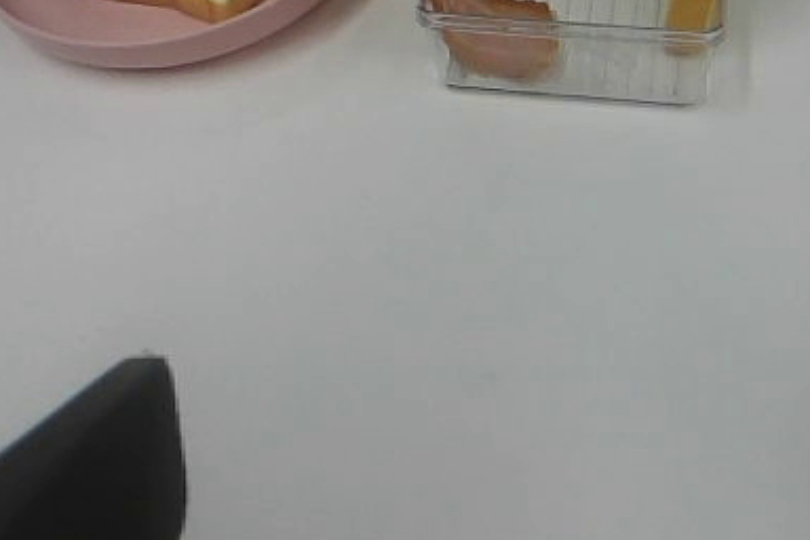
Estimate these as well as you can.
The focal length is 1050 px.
Euclidean distance, fingertips → the pinched bacon strip near <517, 58>?
=> 35.2 cm
